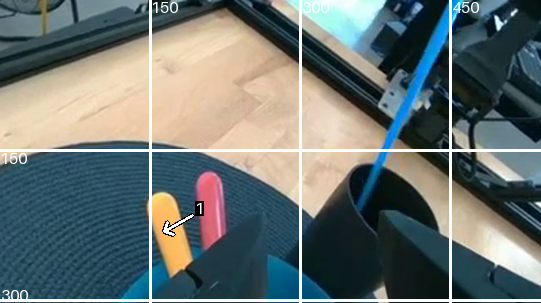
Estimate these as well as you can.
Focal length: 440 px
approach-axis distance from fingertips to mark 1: 12.4 centimeters
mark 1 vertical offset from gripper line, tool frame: down: 7.5 centimeters
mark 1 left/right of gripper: left
